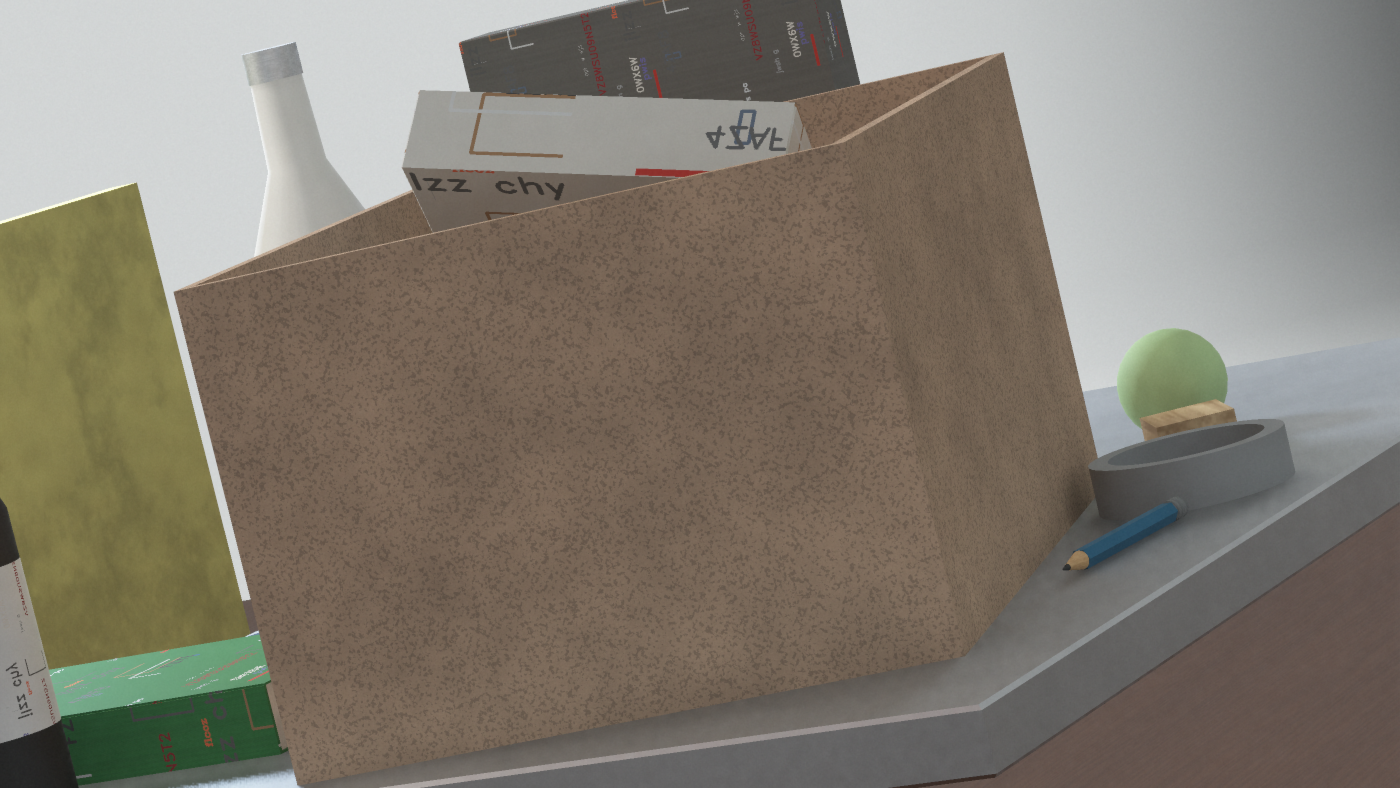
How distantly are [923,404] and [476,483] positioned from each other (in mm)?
192

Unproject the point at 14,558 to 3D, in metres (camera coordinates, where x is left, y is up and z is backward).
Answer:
(0.305, -0.073, -2.213)

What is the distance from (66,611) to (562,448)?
0.957 metres

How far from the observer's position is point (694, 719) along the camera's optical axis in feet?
6.808

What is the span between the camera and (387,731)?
6.999ft

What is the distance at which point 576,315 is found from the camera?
2.085 meters

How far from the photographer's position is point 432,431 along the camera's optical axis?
210.7 cm

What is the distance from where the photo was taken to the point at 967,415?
85.60 inches

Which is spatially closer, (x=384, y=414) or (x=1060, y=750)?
(x=384, y=414)

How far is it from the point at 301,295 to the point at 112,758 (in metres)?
0.286

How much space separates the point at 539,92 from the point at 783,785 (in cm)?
68.7

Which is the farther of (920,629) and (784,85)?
(784,85)

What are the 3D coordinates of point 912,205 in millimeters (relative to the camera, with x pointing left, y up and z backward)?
(-92, 82, -2153)

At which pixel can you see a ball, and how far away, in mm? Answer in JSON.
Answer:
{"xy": [1169, 373], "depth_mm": 2529}

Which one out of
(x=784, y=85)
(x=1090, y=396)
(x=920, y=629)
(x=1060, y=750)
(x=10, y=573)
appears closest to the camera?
(x=920, y=629)

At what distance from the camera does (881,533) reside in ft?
6.793

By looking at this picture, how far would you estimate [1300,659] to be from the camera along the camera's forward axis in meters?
5.357

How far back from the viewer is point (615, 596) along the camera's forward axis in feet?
6.892
